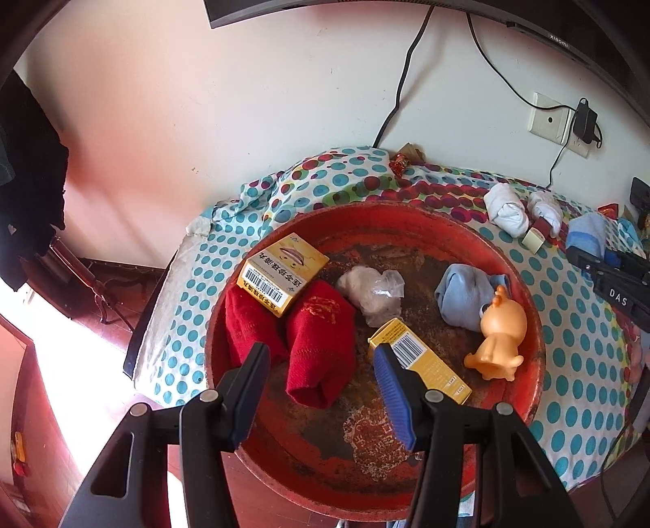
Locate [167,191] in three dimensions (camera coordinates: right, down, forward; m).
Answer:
(-0.449, -0.263, 0.602)

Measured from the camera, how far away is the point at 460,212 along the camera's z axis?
30.9cm

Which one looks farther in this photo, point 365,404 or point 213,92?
point 213,92

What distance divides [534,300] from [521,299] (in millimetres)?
61

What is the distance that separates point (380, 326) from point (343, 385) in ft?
0.21

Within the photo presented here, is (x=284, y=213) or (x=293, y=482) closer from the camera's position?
(x=293, y=482)

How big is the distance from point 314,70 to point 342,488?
53.7cm

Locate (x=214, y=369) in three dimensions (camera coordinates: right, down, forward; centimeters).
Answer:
(-9.1, 7.6, 19.0)

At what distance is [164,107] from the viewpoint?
0.38 meters

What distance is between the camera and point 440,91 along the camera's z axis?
0.28m

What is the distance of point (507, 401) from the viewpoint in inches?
6.43

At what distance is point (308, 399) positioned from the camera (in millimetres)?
180

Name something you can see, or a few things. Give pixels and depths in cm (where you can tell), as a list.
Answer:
- table [569,309]
- crumpled plastic bag [372,291]: 21.8 cm
- small box [536,238]
- pale blue sock [463,295]: 20.2 cm
- red basin [406,215]: 28.3 cm

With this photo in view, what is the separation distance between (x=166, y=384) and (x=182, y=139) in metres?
0.53

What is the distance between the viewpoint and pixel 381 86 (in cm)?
30.5

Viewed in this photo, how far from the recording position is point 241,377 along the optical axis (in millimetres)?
85

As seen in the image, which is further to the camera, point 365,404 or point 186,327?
point 186,327

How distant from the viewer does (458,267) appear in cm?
21.3
